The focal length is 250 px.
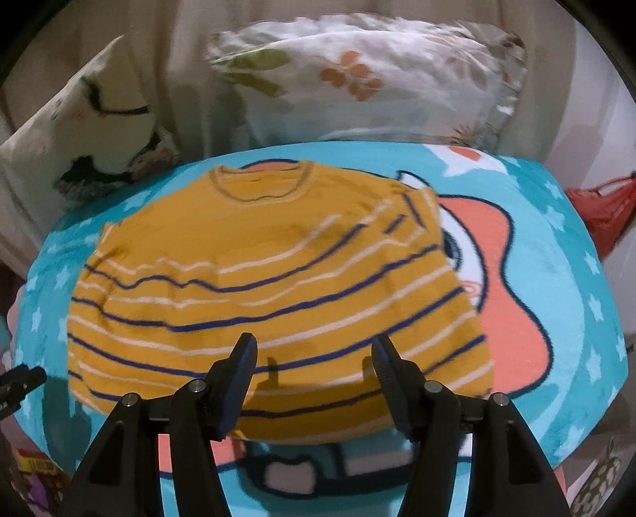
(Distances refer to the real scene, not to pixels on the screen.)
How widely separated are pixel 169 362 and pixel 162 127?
373 millimetres

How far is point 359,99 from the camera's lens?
0.899 ft

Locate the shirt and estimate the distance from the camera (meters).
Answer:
(278,278), 0.200 meters

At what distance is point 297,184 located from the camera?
0.910 feet

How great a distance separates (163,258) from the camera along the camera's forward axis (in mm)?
212

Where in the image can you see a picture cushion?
(79, 138)

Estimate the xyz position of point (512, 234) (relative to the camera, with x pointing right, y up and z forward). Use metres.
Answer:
(0.255, 0.046, 0.237)

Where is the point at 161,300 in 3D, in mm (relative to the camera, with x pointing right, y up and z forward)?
(-131, -26, 178)

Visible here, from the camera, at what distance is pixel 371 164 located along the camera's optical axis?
12.17 inches

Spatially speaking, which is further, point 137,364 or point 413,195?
point 413,195

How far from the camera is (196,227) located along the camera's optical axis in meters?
0.242

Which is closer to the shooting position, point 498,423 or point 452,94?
point 498,423

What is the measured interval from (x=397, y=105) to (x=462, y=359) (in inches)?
12.93

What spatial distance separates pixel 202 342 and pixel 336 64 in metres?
0.339

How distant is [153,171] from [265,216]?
0.294 m

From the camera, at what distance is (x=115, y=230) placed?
9.78 inches

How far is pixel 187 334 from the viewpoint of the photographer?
167 millimetres

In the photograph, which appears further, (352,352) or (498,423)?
(352,352)

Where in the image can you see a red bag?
[604,207]

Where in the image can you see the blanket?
(556, 278)

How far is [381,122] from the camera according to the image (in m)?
0.308

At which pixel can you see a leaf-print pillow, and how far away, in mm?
[357, 79], 244 mm
